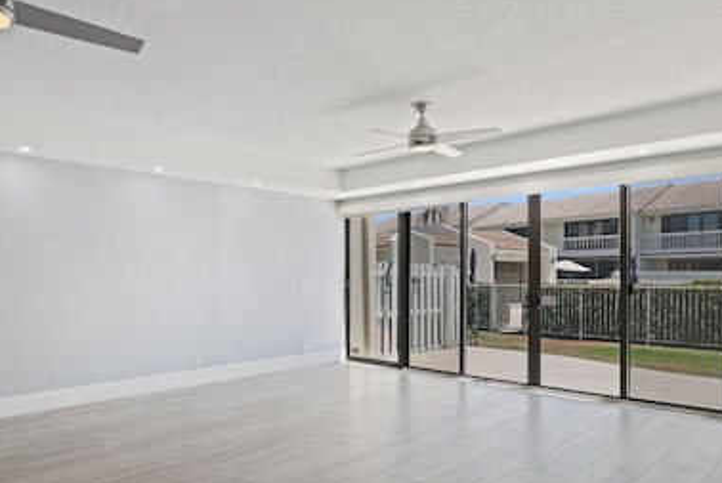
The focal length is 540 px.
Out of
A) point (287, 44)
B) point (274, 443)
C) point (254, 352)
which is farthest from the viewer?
point (254, 352)

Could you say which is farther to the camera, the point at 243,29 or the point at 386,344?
the point at 386,344

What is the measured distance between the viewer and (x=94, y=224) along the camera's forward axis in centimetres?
526

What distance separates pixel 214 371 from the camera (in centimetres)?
623

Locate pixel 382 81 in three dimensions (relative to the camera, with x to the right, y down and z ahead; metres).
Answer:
(0.13, -1.11, 3.87)

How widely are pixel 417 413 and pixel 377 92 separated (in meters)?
2.86

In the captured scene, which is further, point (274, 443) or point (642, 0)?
point (274, 443)

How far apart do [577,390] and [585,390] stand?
76 millimetres

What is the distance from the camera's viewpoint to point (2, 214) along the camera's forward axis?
4.63 m

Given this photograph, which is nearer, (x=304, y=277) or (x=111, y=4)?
(x=111, y=4)

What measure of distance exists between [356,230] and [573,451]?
4.83m

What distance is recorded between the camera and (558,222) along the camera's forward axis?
6260 mm

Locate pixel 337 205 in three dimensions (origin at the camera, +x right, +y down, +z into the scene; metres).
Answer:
(-0.39, -0.52, 7.99)

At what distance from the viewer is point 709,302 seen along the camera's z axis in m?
5.37

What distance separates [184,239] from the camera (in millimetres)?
6041

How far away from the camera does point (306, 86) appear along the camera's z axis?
12.9ft

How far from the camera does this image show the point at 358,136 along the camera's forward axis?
17.6 ft

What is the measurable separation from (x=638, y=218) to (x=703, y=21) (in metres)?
2.90

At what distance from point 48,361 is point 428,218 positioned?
493cm

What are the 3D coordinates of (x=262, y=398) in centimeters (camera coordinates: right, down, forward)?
(-105, 165, 547)

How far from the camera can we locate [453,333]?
7666 mm

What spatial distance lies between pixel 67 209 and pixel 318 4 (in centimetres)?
364

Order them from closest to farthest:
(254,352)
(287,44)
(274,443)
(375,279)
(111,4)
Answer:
(111,4) < (287,44) < (274,443) < (254,352) < (375,279)
